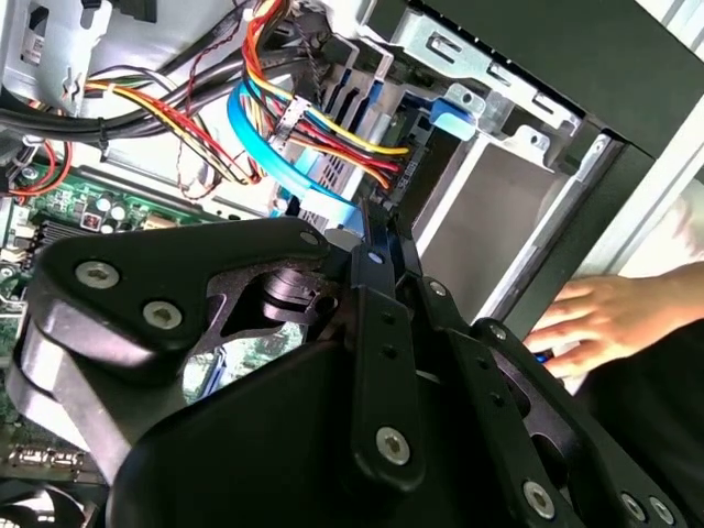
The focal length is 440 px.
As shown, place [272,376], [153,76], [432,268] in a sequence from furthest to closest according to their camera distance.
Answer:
1. [432,268]
2. [153,76]
3. [272,376]

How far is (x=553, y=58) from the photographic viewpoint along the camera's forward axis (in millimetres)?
146

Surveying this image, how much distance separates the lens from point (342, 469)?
0.206 ft

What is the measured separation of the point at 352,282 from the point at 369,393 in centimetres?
4.0

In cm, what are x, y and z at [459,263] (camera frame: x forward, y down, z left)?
(26.3, 0.1, -6.6)

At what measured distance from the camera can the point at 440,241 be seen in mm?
289

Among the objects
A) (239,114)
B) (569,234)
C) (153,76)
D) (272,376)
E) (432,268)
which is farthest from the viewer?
(432,268)

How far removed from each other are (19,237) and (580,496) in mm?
307

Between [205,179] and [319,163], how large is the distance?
0.10 meters

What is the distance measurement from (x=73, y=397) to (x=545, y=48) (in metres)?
0.16

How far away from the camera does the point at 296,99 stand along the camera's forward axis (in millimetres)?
138

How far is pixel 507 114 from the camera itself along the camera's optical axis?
0.17m

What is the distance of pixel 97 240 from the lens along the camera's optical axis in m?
0.08

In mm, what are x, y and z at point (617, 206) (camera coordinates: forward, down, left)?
(181, -23, -112)

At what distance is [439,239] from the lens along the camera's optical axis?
29.1 centimetres

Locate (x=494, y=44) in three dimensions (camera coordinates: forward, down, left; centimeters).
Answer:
(13.9, -7.0, -4.6)

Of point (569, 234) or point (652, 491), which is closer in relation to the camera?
point (652, 491)

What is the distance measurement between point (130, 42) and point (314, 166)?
140 mm

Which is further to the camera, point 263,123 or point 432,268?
point 432,268

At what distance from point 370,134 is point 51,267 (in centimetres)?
12.9

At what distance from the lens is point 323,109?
0.838 ft

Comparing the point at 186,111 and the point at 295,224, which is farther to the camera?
the point at 186,111

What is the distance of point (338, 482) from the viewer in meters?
0.06
